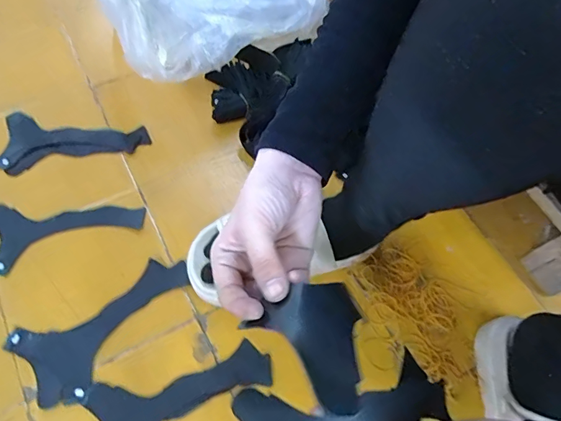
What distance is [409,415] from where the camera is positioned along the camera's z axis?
13.21 inches

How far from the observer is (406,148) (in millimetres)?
318

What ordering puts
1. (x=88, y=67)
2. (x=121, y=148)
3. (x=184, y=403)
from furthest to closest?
(x=88, y=67)
(x=121, y=148)
(x=184, y=403)

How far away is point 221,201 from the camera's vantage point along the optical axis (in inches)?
22.56

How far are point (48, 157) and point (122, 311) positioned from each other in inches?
9.76

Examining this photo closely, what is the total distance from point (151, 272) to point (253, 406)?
26.6cm

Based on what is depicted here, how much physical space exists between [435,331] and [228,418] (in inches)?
10.64

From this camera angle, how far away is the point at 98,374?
1.484 ft

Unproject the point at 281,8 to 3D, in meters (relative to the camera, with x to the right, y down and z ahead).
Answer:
(0.000, -0.281, 0.588)

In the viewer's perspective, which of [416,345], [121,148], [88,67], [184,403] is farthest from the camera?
[88,67]

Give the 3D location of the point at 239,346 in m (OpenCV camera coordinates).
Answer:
(-0.049, 0.158, 0.488)

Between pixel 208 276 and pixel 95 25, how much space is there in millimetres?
498

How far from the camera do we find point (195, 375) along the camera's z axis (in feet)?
1.529

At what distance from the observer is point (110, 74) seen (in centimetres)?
64.5

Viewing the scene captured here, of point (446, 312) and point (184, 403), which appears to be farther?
point (446, 312)

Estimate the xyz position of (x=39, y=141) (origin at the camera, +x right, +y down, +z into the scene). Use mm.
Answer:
(-336, -97, 565)

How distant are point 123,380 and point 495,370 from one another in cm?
41.5

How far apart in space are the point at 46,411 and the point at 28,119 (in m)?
0.385

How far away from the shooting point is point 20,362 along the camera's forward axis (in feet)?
1.468

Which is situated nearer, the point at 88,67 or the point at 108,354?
the point at 108,354

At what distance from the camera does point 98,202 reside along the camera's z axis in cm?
54.7

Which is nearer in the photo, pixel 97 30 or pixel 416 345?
pixel 416 345

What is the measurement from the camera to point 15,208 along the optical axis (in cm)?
52.7
